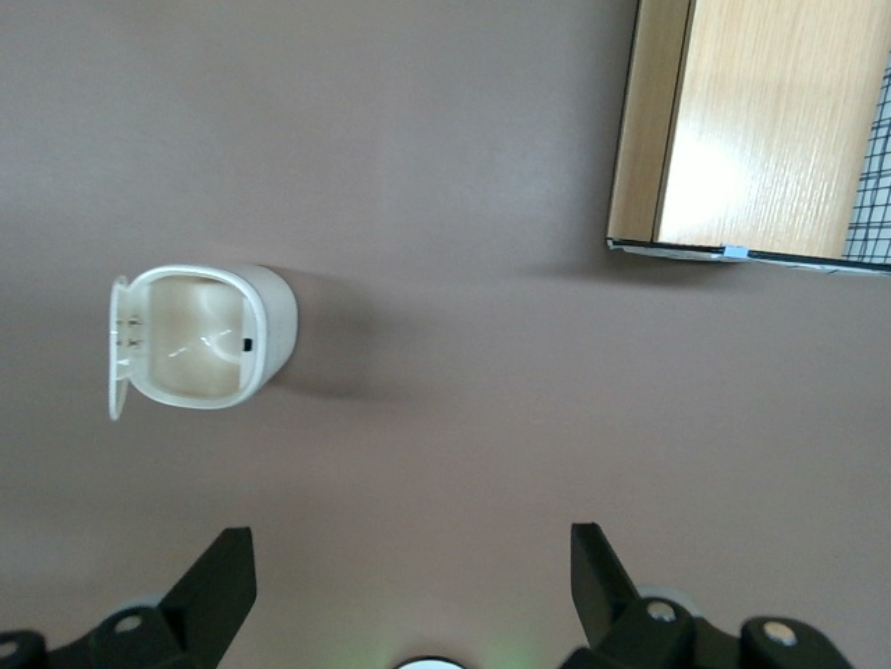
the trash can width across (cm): 16.9
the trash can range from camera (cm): 57.8
